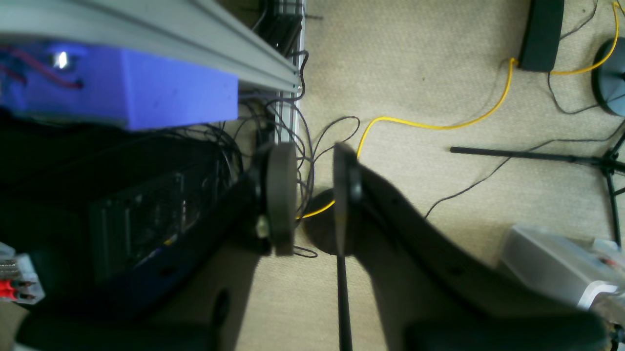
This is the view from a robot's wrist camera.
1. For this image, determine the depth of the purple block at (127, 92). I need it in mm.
about 133 millimetres
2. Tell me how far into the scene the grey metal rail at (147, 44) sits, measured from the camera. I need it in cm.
about 15.5 centimetres
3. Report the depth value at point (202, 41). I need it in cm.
about 21.4 centimetres
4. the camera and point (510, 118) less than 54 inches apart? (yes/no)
yes
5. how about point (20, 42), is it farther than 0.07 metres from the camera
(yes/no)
yes
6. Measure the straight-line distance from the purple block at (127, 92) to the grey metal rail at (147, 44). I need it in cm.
about 4.1 centimetres
